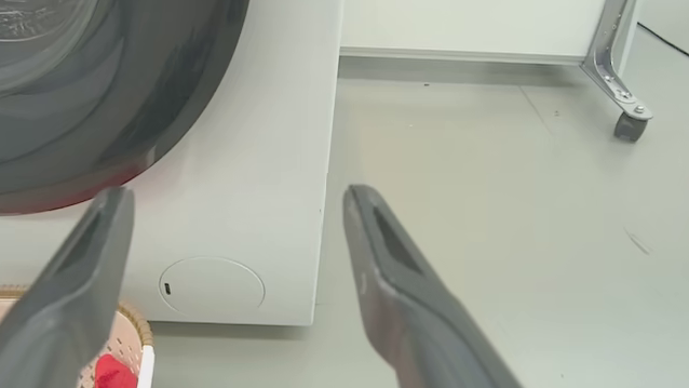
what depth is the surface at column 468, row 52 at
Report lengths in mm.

It's roughly 1150 mm from the lens.

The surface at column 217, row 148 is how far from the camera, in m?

It's roughly 0.450 m from the lens.

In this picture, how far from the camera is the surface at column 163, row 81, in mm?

Approximately 377 mm.

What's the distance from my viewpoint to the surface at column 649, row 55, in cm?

I'd estimate 142.6 cm.

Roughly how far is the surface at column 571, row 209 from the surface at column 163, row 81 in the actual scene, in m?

It comes to 0.718 m.

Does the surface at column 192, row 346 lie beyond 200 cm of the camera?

nope

